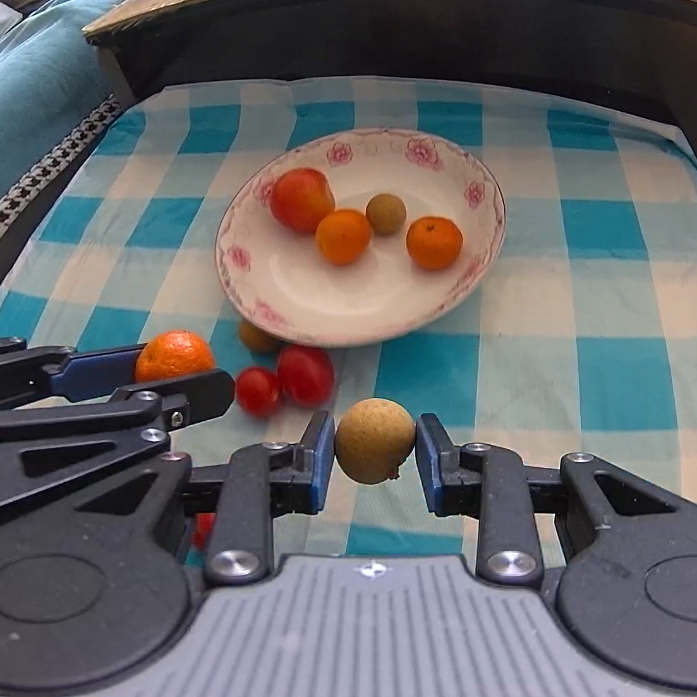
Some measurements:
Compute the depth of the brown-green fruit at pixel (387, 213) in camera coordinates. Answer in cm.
29.5
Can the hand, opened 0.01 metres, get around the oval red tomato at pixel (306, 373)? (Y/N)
N
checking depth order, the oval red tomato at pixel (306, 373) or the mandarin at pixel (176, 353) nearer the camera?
mandarin
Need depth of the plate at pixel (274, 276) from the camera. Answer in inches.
11.8
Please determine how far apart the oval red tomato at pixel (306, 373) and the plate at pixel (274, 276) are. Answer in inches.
3.3
